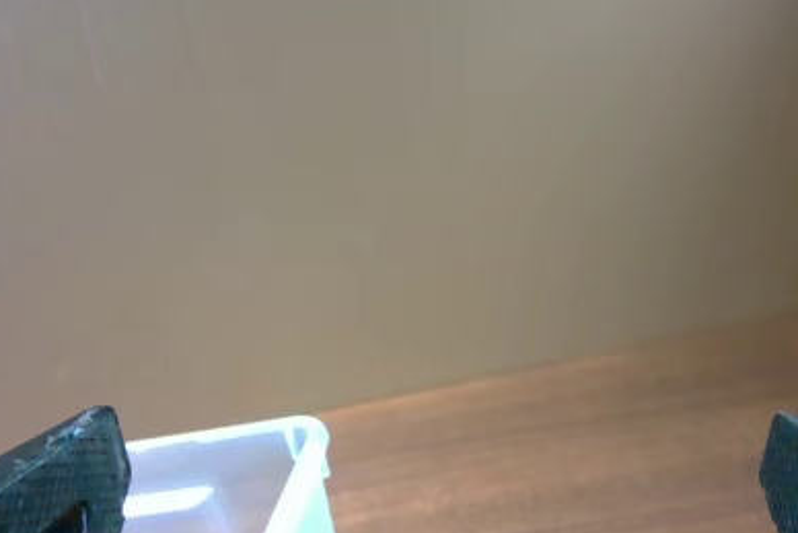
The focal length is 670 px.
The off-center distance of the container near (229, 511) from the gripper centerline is 16.0 cm to the left.
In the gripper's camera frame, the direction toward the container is down.
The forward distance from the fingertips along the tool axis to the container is 24.7 cm.
